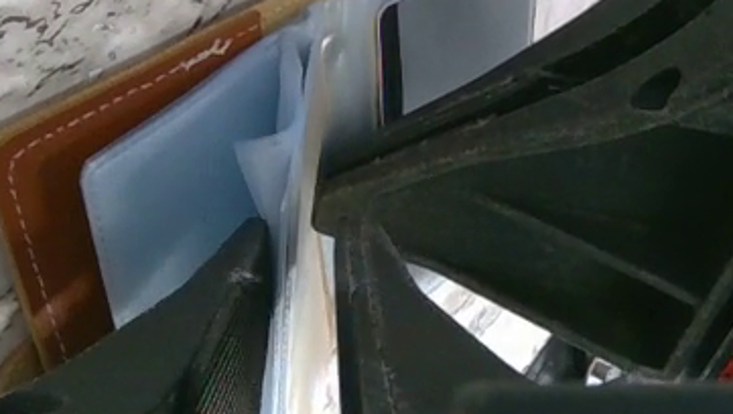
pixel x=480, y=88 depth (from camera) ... 17.8 cm
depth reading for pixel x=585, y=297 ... 18.3 cm
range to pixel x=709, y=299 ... 16.1 cm
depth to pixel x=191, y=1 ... 15.3 cm
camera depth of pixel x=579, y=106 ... 15.5 cm
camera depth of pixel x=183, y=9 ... 15.2 cm
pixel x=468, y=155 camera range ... 16.7 cm
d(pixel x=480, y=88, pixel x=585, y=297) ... 4.8 cm
